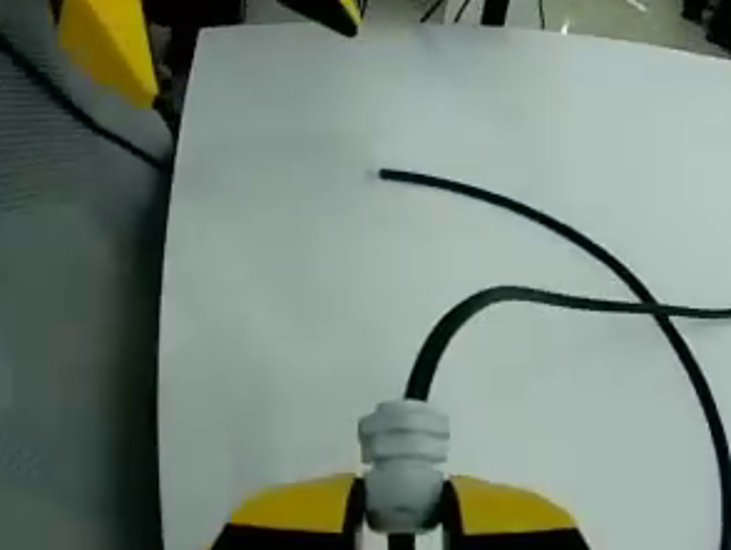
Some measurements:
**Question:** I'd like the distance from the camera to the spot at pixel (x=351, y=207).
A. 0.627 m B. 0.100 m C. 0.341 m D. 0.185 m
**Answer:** C

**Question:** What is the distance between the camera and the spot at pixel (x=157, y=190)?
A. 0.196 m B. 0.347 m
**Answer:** B

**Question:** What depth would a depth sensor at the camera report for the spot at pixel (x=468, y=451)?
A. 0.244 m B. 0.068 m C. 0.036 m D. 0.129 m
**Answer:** A

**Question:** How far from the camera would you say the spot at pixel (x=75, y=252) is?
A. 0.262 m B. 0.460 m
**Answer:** A

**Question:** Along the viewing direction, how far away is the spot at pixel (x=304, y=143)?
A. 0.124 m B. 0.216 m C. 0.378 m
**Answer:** C

